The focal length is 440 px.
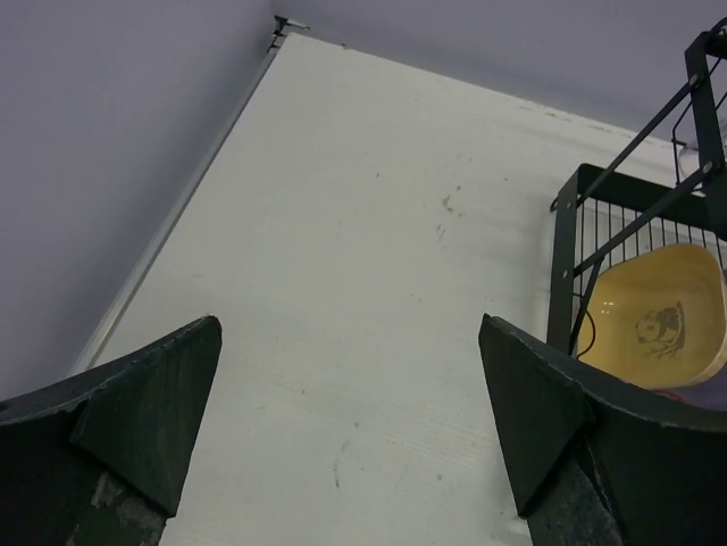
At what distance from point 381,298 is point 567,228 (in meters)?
0.23

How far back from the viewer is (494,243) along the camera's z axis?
0.55 meters

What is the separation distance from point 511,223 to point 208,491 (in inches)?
17.76

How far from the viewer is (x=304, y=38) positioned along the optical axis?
68.4 cm

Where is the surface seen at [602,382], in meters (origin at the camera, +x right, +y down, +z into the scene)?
(0.047, 0.022, 0.089)

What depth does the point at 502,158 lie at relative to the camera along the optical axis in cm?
61.2

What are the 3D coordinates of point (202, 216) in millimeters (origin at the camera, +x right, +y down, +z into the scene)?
(-200, -71, 526)

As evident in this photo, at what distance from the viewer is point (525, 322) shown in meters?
0.50

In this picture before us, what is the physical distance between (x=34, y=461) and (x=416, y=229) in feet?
1.63

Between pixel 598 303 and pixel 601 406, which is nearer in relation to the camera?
pixel 601 406

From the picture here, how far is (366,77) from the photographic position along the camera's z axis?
656 millimetres

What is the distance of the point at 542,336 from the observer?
499 millimetres

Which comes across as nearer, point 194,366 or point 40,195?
point 194,366

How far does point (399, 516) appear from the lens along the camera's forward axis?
40.5cm

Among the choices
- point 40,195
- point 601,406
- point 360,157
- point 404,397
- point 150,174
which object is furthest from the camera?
point 360,157

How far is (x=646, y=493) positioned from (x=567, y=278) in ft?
1.45

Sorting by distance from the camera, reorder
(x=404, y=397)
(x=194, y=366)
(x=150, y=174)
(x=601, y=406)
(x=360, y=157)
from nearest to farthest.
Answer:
(x=601, y=406) → (x=194, y=366) → (x=404, y=397) → (x=150, y=174) → (x=360, y=157)

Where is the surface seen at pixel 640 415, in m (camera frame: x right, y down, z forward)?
(0.042, 0.022, 0.069)

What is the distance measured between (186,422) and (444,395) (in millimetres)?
368

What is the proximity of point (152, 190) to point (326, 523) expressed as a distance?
0.41 metres

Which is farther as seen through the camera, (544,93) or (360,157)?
(544,93)

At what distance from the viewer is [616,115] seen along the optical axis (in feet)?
2.18

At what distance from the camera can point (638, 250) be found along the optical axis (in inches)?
22.17
